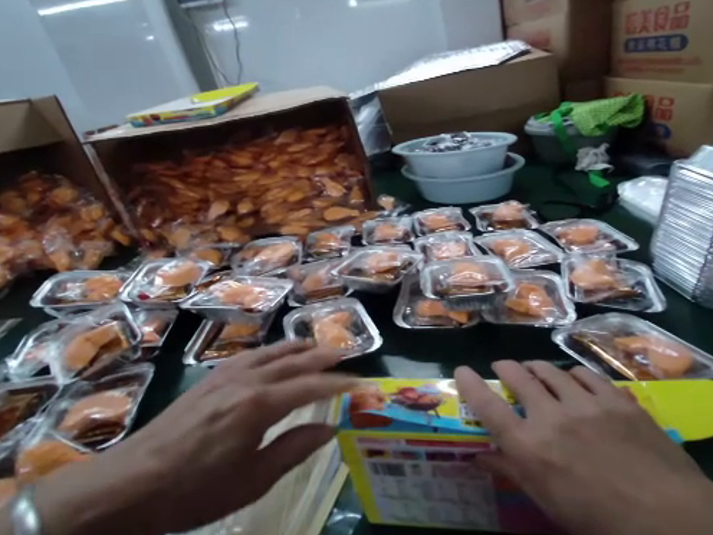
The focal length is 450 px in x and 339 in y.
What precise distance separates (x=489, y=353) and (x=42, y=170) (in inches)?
49.70

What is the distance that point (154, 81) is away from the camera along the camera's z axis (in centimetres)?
180.9

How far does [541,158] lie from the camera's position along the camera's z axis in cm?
125.6

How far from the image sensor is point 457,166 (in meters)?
0.904

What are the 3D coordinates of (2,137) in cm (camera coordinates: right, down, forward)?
(-78.8, -37.9, 93.5)

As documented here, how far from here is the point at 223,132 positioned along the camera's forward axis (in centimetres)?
107.0

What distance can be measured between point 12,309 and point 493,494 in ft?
3.054

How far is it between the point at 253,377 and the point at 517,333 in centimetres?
40.4

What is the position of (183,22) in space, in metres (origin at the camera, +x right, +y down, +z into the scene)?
(-0.754, -1.395, 1.702)

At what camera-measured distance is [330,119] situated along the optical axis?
3.507 feet

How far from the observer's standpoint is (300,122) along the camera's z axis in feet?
3.629

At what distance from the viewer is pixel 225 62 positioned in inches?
75.44

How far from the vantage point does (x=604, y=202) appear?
0.847m

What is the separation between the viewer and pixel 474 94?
162.5 centimetres

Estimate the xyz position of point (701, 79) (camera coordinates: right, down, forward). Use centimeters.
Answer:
(67.4, -48.3, 80.5)

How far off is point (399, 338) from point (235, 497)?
1.119ft
